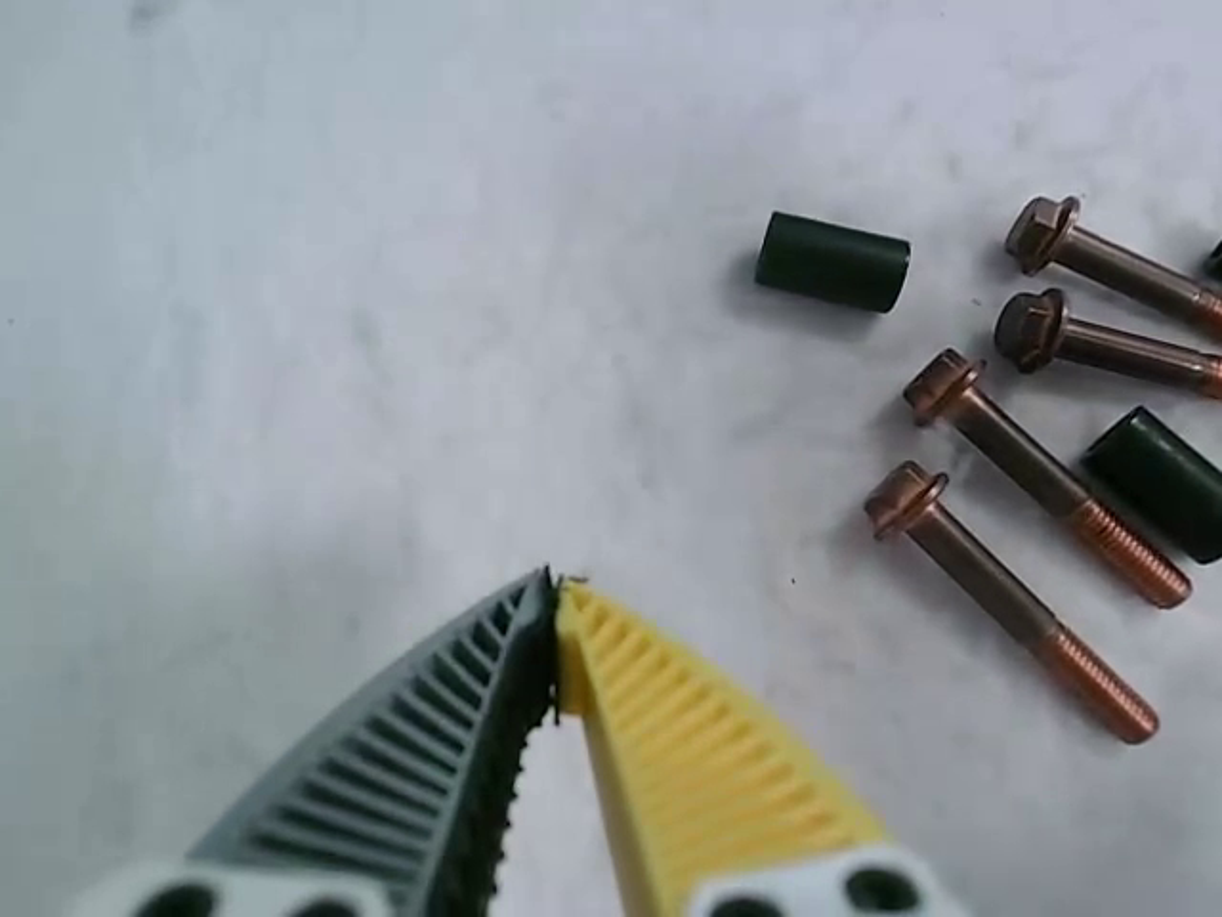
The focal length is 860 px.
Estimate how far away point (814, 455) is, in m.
0.188
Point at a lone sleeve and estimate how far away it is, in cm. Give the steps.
Location: (831, 260)
Edge pixels: (762, 248), (903, 279)
Size in the image = √((903 − 762)² + (279 − 248)²) = 144 px
Physical size ≈ 3.1 cm
Distance = focal length × physical size ÷ size in the image = 860 × 3.1 ÷ 144 = 18.5 cm
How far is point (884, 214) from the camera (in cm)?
20.6
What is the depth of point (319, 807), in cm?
8.4
